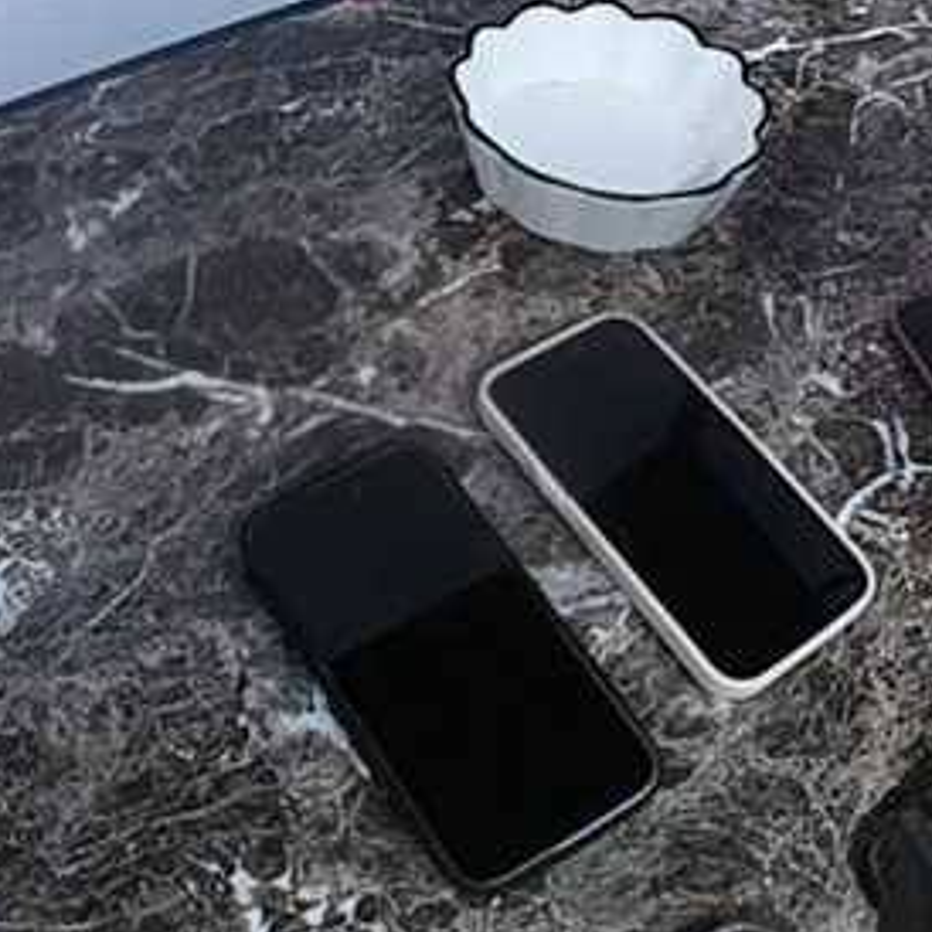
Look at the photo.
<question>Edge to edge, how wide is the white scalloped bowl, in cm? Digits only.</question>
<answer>12.9</answer>
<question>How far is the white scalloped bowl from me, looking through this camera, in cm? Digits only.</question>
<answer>52.6</answer>
